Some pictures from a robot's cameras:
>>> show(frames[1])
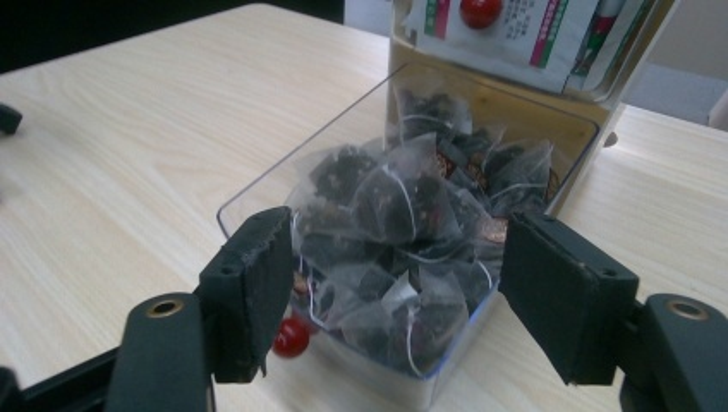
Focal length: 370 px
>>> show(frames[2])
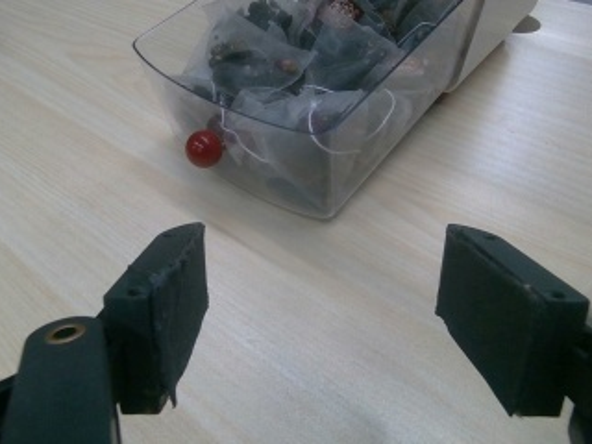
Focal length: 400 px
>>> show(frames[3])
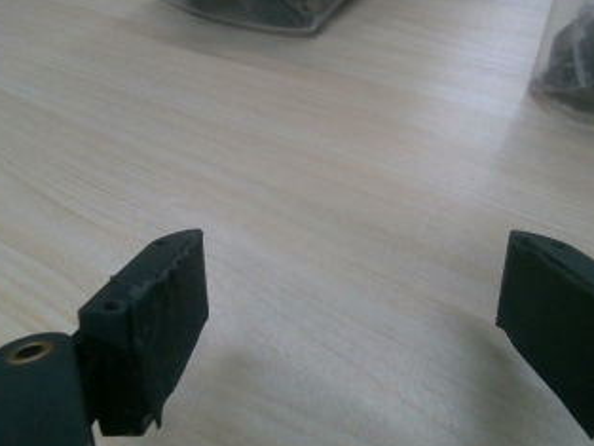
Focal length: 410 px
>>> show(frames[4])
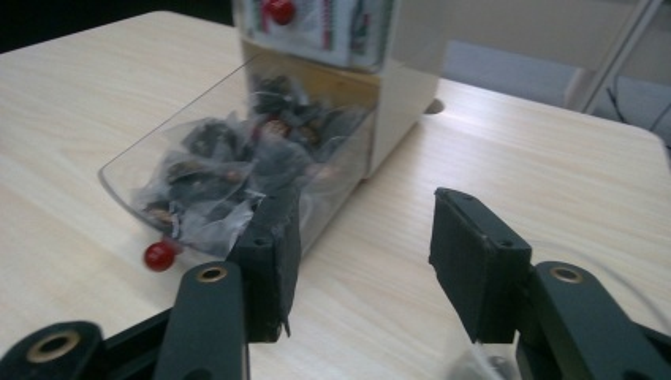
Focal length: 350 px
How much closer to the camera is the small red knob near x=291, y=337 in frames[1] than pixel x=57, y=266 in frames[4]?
7.2 cm
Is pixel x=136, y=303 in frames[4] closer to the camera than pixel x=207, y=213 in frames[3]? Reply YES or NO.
NO
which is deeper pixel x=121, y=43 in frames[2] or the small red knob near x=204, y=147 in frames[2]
pixel x=121, y=43 in frames[2]
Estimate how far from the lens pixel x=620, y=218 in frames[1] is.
26.2 cm
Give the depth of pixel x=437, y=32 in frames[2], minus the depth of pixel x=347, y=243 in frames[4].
-6.4 cm
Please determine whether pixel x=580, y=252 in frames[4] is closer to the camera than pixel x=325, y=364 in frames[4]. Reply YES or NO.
NO
